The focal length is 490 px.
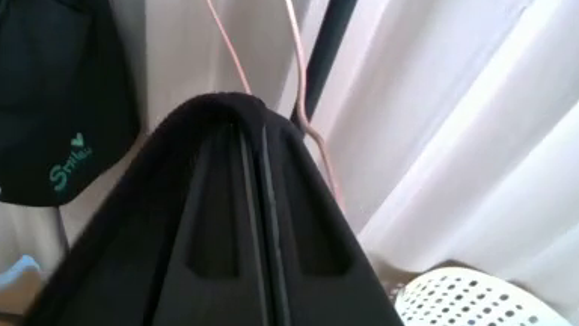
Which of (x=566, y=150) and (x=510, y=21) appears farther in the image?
(x=566, y=150)

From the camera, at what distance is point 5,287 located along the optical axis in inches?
45.62

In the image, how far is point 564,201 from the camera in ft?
3.031

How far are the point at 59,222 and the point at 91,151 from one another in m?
0.335

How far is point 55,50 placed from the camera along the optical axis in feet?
1.504

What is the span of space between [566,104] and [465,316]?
721 millimetres

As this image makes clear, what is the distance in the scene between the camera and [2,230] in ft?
3.381

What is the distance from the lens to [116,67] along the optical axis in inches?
25.57

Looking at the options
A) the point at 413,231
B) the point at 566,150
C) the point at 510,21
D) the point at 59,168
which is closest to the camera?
the point at 510,21

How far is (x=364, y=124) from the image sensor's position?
0.812 metres

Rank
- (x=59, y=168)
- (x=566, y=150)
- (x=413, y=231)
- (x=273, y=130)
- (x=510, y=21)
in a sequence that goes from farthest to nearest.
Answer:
(x=413, y=231) > (x=566, y=150) > (x=59, y=168) > (x=510, y=21) > (x=273, y=130)

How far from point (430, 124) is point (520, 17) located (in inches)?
7.63

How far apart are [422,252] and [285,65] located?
57.7cm

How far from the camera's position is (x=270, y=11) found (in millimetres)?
617

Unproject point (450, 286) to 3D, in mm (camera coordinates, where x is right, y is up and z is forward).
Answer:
(364, -283, 1210)

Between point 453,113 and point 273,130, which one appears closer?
point 273,130

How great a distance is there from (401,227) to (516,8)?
1.816 ft

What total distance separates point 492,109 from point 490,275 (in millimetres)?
545

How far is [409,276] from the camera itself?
1.129 metres

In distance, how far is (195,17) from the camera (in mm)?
629

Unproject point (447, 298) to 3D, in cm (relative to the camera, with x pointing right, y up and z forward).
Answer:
(36.9, -32.1, 124.9)

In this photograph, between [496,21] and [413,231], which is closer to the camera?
[496,21]

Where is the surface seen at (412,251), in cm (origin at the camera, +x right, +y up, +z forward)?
(24.8, -18.2, 106.9)
